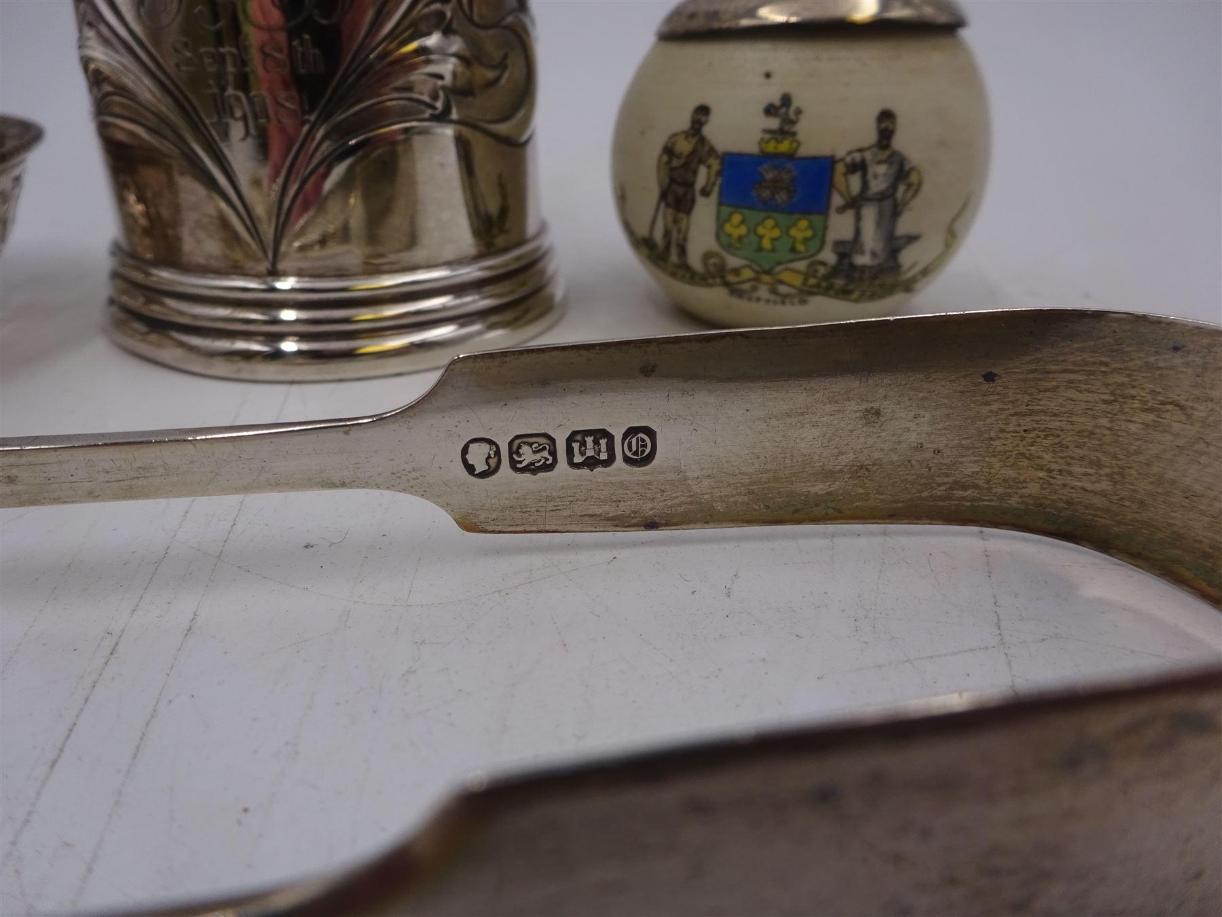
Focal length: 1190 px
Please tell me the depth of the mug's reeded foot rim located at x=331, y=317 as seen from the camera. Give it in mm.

155 mm

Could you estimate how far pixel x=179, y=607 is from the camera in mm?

114 mm

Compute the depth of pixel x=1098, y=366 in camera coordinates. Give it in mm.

122 mm

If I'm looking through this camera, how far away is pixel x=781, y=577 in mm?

117 mm

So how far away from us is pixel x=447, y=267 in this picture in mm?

159 mm

